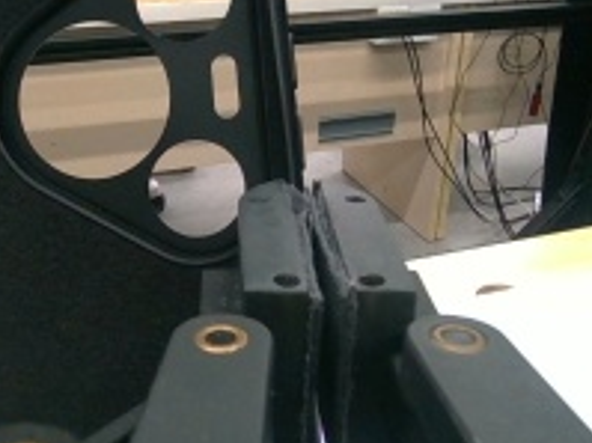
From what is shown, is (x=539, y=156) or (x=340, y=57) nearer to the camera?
(x=340, y=57)

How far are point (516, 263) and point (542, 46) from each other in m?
1.32

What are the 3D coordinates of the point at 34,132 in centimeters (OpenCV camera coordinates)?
(-58.4, -19.9, 138.3)

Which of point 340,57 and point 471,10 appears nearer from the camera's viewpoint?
point 471,10

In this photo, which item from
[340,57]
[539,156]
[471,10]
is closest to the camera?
[471,10]

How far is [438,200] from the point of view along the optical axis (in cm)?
188.8

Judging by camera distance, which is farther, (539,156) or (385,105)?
(539,156)

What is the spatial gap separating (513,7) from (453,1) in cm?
29.9

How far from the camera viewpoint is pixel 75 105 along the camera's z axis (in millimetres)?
1389

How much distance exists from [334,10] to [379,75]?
221 millimetres

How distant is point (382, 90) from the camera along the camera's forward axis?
166.0cm

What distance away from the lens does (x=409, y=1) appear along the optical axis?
1561mm

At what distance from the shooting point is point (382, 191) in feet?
7.00

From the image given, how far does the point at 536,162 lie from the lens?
196.6 cm

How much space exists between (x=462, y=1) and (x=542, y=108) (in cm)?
44.4

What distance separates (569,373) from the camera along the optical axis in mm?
471

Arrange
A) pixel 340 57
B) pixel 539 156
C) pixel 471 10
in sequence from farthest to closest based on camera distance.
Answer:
pixel 539 156, pixel 340 57, pixel 471 10

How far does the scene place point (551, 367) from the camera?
47.4 centimetres

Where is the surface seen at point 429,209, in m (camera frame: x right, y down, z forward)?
(0.382, -0.036, 1.919)

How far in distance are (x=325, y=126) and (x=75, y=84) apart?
0.63 meters

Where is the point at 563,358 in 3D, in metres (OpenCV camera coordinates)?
(0.190, 0.097, 0.484)

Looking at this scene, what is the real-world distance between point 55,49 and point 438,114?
106.2 centimetres

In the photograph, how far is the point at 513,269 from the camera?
632mm
